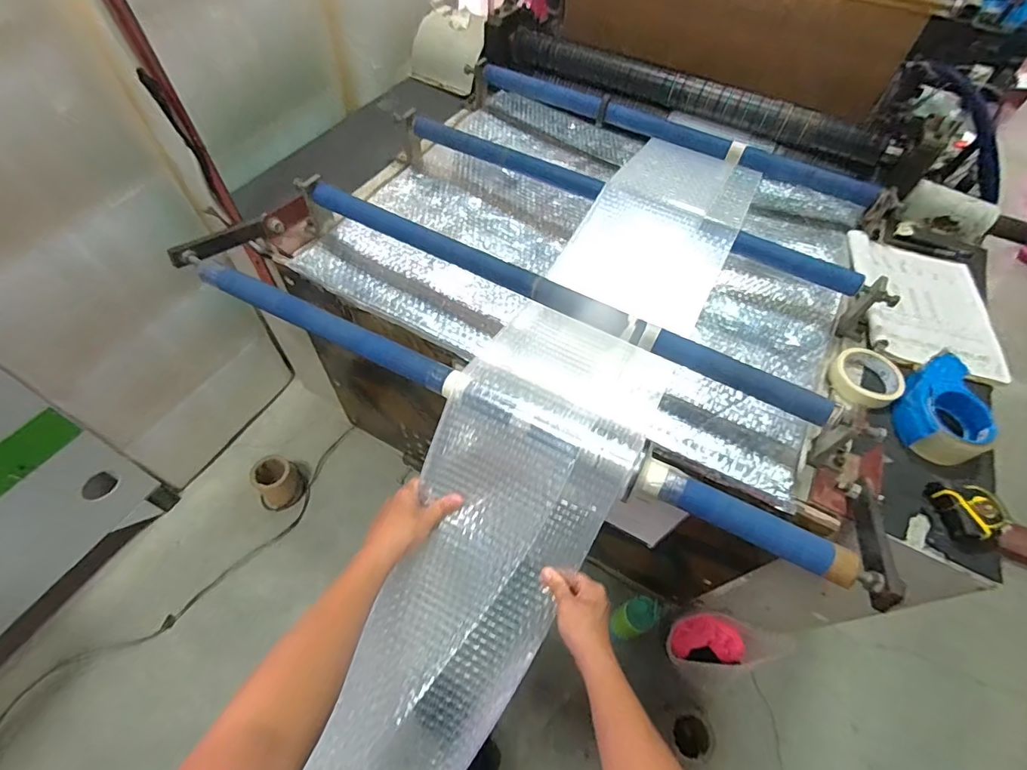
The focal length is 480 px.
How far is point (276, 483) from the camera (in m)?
1.26
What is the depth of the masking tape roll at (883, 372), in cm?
71.7
